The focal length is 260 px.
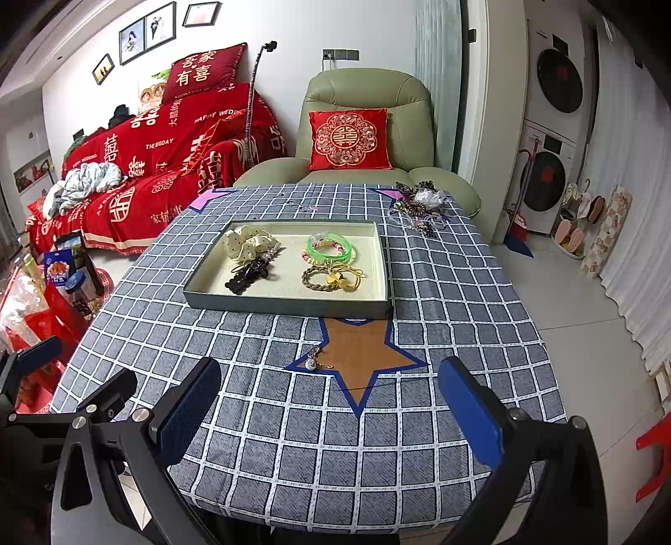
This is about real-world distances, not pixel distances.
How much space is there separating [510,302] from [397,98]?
1348mm

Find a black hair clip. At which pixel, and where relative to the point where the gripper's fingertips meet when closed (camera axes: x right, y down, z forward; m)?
(248, 275), offset (-0.128, -0.054, 0.265)

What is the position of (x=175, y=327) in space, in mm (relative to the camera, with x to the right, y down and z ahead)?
(-226, 61, 331)

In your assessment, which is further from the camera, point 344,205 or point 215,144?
point 215,144

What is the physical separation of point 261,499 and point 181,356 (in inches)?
8.28

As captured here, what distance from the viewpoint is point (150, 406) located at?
237 millimetres

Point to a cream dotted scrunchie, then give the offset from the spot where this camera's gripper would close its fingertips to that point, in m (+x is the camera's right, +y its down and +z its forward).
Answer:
(245, 243), offset (-0.142, -0.109, 0.291)

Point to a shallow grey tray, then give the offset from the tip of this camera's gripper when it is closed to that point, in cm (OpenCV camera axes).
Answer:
(289, 304), offset (-5.1, -1.3, 20.3)

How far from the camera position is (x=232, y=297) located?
0.332 m

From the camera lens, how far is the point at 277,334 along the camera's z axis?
32.7 centimetres

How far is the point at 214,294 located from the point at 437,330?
307 millimetres

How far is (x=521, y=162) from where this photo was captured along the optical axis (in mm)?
1137

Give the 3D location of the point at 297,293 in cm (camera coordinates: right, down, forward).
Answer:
(-4.5, 1.0, 37.7)

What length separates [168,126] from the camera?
1.385 metres

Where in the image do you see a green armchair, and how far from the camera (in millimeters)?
[409,133], 1173 millimeters

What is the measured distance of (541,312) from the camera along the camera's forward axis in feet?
3.484

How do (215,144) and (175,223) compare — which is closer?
(175,223)

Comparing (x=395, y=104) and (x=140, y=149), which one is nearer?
(x=395, y=104)

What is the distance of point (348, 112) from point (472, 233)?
1.032m

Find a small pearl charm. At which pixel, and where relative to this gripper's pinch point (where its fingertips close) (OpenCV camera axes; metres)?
(313, 363), offset (-0.019, 0.052, 0.159)

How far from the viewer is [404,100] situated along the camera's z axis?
1143mm

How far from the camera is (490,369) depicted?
0.884ft

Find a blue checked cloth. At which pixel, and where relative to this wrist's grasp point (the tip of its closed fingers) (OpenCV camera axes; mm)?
[294,440], offset (-36, 119, 96)
